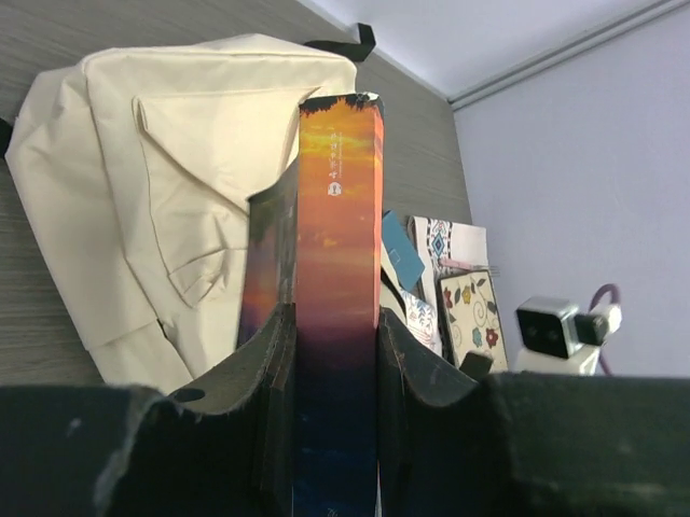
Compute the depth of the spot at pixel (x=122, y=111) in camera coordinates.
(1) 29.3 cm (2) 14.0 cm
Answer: 1
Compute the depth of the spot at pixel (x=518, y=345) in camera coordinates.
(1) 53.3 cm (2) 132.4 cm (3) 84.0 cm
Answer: 3
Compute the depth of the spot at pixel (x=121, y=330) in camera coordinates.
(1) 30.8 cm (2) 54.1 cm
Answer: 1
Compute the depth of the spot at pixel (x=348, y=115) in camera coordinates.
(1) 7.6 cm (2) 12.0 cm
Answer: 2
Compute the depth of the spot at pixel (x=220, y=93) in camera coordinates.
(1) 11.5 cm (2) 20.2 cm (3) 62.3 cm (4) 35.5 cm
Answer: 4
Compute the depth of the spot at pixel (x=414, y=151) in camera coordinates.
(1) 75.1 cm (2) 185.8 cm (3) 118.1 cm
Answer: 1
